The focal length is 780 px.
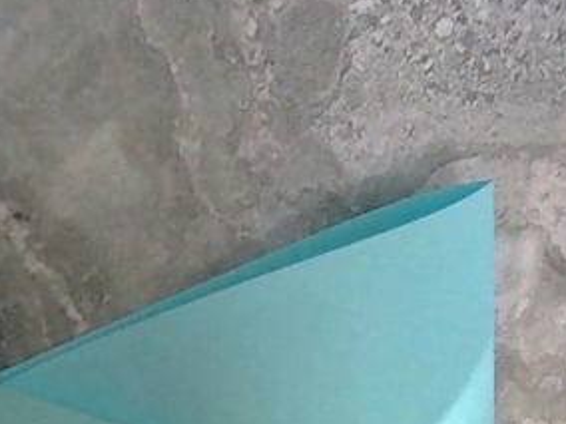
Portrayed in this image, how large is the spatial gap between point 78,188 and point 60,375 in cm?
1.7

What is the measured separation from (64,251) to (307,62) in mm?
34

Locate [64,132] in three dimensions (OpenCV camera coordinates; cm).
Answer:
(-1.9, -0.7, 6.8)

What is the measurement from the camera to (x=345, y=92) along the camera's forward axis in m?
0.091

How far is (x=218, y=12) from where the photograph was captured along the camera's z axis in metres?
0.078

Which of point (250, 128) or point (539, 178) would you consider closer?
point (250, 128)

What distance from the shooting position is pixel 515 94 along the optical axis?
115 millimetres

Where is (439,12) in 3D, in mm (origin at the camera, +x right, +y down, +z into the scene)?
(19, -24, 101)

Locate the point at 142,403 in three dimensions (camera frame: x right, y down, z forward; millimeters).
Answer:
(-14, 18, 73)

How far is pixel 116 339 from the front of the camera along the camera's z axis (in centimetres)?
7.2

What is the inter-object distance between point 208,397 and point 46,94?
3.3 centimetres

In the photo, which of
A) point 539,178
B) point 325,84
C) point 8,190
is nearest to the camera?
point 8,190

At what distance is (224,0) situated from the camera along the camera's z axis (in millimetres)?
78

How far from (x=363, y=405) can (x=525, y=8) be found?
0.197 ft

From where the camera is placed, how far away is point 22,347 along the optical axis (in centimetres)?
6.7

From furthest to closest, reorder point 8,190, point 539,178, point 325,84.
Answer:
point 539,178, point 325,84, point 8,190

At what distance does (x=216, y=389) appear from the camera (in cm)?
7.9

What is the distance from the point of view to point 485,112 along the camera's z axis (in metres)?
0.111

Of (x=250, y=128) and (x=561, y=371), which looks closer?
(x=250, y=128)

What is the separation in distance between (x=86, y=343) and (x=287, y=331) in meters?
0.024

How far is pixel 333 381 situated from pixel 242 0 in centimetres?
4.3

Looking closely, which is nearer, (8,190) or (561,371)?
(8,190)

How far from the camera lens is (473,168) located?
0.362 ft
